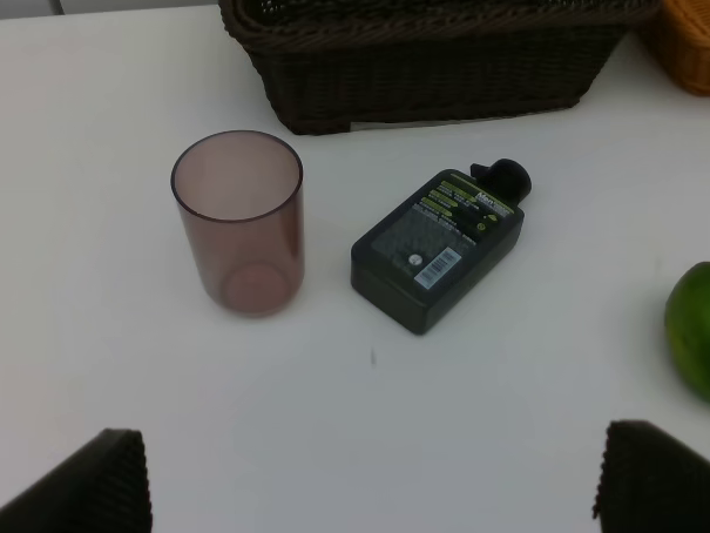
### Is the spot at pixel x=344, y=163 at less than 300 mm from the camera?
No.

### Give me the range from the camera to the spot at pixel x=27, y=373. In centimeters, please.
40.6

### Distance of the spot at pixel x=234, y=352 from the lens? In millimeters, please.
421

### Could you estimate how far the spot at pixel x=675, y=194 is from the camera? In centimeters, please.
52.4

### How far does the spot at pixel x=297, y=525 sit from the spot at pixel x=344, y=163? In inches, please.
10.5

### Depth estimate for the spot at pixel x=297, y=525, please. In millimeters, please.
360

